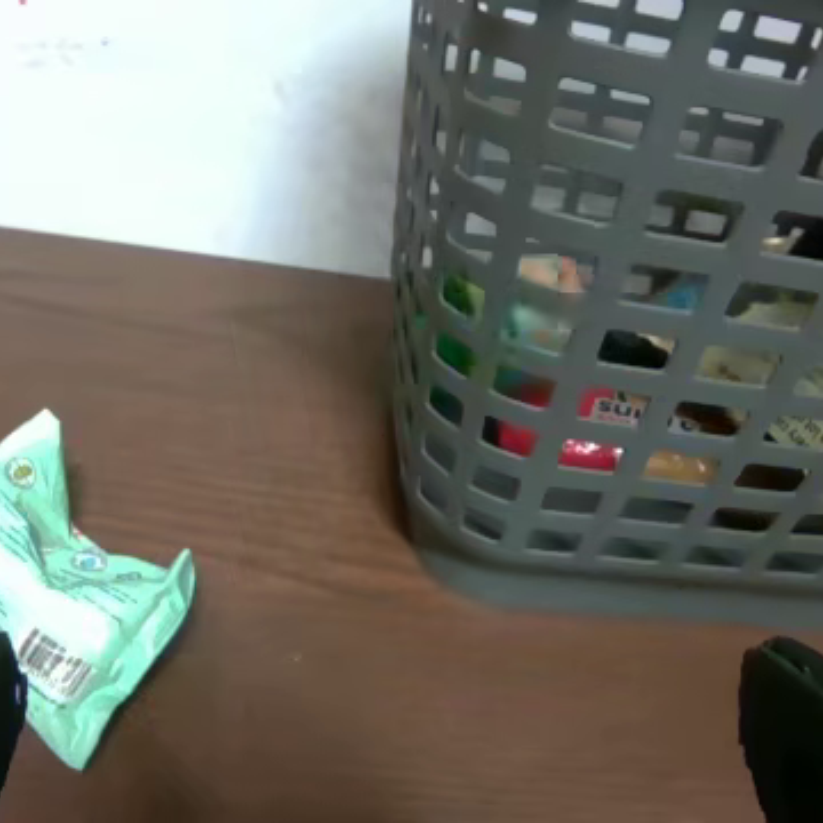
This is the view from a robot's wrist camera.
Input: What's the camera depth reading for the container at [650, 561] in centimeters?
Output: 31.2
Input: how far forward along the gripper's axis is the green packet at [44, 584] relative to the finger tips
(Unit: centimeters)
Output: 13.3
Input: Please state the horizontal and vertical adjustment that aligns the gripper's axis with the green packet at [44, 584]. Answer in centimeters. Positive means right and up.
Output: (-11.6, -9.4)
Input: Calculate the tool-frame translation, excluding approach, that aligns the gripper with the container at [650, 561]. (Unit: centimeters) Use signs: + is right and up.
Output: (+11.4, -12.1)
